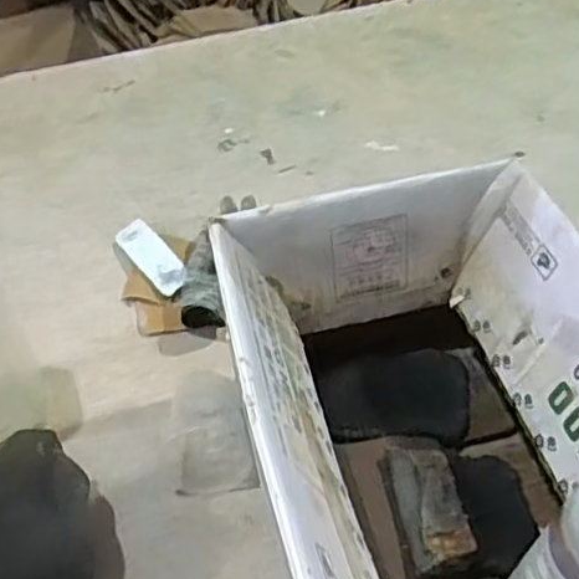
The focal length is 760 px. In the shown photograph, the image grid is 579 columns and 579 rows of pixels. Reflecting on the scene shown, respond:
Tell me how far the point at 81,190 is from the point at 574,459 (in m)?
0.646

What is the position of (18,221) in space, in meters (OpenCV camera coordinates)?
(-0.322, -0.081, 0.893)

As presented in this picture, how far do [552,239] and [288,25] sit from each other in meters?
0.737

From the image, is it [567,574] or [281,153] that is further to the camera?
[281,153]

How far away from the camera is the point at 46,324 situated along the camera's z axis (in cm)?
78.4

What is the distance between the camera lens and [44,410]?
693 mm

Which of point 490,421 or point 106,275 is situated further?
point 106,275

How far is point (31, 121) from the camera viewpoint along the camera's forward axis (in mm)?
1017

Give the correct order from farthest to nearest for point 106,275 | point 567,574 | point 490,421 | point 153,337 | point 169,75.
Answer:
point 169,75
point 106,275
point 153,337
point 490,421
point 567,574

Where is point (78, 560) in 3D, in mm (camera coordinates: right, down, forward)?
(-154, 198, 540)

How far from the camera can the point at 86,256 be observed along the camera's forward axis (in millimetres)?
855

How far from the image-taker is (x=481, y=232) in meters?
0.618

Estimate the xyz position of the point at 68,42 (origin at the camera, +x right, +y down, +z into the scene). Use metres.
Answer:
(-0.611, -0.682, 2.116)

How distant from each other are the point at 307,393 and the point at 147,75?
67.8cm

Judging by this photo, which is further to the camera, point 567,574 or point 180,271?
point 180,271

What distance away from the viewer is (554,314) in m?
0.546

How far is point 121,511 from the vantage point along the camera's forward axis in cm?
62.1

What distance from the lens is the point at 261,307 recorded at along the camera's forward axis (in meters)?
0.561

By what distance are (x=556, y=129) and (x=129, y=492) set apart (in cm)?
64.9

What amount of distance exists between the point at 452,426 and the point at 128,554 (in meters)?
0.286

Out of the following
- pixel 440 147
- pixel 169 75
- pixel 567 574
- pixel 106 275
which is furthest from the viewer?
pixel 169 75

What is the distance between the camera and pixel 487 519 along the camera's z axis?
1.898 feet

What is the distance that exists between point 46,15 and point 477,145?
1525mm
